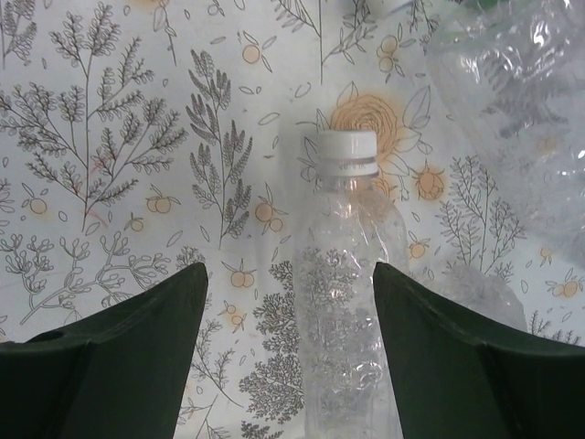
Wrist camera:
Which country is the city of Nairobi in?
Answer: Kenya
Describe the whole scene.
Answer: A clear plastic bottle with a closed cap lies on a pale surface patterned with plants and flowers, between two gripper fingers. More clear, crumpled plastic is to the right, reaching the top corner of the photo.
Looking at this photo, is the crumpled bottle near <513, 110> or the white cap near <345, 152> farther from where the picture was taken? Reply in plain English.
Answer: The crumpled bottle is further away.
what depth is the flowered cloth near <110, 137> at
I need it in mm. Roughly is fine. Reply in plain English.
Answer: Depth: 197 millimetres.
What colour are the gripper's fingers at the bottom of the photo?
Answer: The gripper's fingers are black.
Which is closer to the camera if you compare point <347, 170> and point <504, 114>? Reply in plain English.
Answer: Point <347, 170> sits closer.
